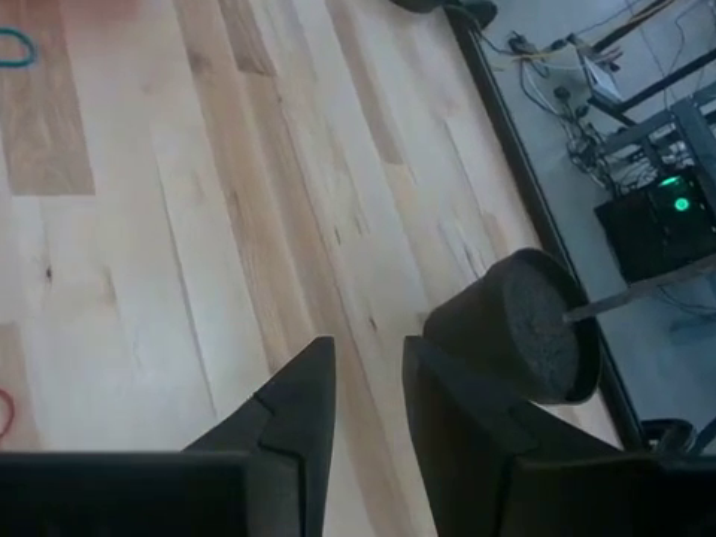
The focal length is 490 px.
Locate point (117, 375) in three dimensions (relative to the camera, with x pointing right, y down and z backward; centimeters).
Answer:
(-13.7, 6.1, -26.5)

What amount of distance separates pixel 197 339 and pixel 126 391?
53 millimetres

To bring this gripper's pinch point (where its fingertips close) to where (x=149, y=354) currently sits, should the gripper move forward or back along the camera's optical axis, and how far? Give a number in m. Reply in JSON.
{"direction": "forward", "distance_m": 0.172}

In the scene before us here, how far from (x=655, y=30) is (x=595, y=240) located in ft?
5.505

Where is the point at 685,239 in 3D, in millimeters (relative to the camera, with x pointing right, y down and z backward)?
(1713, -152, -2646)

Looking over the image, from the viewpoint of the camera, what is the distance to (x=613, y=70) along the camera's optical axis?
3.558 metres

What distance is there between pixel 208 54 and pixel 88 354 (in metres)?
0.260

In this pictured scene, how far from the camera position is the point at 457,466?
76mm

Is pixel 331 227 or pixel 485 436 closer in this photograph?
pixel 485 436

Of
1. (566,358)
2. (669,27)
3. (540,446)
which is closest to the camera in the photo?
(540,446)

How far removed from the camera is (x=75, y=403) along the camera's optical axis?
9.78 inches

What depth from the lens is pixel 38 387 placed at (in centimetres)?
24.0

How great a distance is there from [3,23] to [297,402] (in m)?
0.359

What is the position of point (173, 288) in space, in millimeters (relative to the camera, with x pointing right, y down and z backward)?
(-119, 13, -304)

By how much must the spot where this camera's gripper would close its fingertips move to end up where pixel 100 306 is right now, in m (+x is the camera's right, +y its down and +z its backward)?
(-0.154, 0.003, -0.163)

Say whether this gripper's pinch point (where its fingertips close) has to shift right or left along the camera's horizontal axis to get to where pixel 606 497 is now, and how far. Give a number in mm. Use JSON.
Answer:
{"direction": "right", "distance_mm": 19}

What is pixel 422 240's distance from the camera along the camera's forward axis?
1.550 feet

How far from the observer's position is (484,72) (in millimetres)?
648

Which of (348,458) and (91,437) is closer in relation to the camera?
(91,437)

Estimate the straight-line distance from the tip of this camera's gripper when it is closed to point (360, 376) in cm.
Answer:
26.9

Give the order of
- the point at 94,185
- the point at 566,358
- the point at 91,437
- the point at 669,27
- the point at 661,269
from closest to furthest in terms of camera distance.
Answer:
the point at 91,437 < the point at 94,185 < the point at 566,358 < the point at 661,269 < the point at 669,27

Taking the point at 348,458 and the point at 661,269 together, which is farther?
the point at 661,269

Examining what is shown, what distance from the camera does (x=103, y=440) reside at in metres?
0.250

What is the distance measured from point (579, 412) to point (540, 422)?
1.722 feet

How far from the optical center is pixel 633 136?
304.3cm

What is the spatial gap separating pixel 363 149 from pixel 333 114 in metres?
0.044

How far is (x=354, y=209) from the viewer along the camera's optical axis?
1.411 ft
